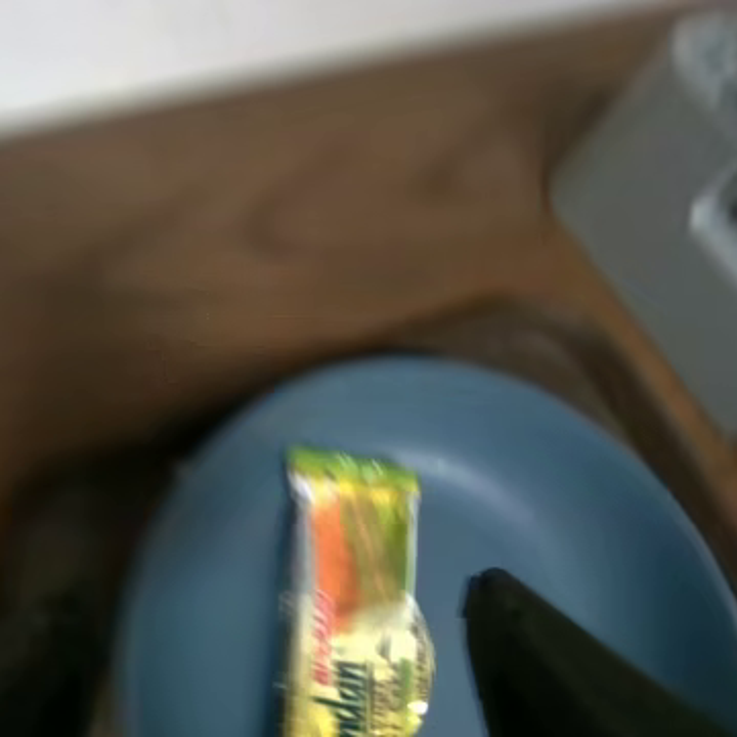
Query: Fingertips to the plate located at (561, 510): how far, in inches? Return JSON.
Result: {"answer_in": 8.0}
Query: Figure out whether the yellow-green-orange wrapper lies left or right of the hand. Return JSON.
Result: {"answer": "right"}
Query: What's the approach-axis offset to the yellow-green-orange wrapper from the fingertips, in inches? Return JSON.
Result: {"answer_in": 4.5}
